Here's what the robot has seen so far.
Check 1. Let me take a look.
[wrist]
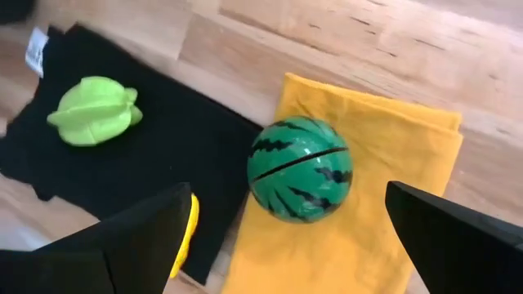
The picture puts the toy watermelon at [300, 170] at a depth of 13 cm.
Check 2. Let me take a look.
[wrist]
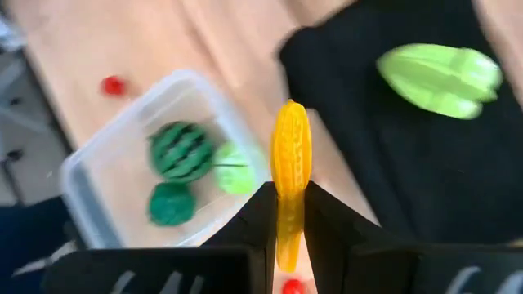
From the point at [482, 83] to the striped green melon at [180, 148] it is 24 cm.
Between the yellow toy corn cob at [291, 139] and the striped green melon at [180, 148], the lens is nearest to the yellow toy corn cob.
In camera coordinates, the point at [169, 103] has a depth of 22 cm.
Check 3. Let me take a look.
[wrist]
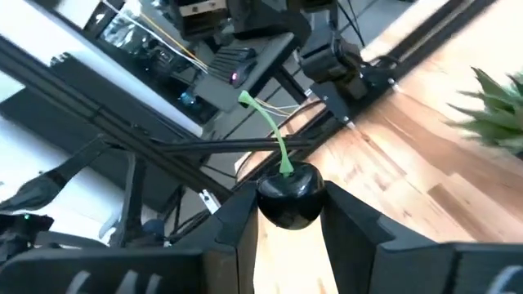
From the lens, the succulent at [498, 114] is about 25 cm away.
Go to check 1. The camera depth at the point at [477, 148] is 16 cm.
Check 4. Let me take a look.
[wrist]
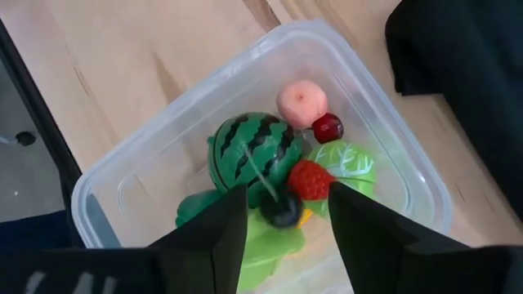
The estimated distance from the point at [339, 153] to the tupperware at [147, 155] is 15 cm.
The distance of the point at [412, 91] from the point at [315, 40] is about 10 cm.
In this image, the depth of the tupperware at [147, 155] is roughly 22 cm.
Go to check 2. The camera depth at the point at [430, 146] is 22 cm.
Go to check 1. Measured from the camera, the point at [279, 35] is 19 cm away.
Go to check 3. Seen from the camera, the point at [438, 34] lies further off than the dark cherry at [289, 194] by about 41 cm.
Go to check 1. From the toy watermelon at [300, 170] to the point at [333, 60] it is 9 cm.
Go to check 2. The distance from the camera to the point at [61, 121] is 34 cm.
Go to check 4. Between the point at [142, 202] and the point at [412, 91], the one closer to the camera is the point at [412, 91].
